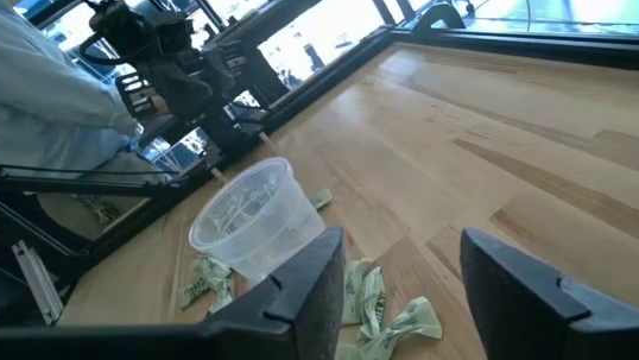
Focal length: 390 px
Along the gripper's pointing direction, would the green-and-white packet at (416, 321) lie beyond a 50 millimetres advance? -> Yes.
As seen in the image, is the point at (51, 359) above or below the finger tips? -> In the image, the point at (51, 359) is below the finger tips.
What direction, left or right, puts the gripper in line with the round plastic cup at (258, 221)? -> Left, no doubt.
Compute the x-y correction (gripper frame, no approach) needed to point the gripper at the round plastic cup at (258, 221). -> Shift 91 millimetres left and 74 millimetres down.
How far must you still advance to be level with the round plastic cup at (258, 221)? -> 156 millimetres in the pointing direction.
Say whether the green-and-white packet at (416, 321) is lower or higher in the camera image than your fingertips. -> In the camera image, the green-and-white packet at (416, 321) appears lower than the fingertips.
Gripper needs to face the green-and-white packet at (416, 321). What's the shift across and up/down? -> Translate 20 millimetres right and 114 millimetres down.
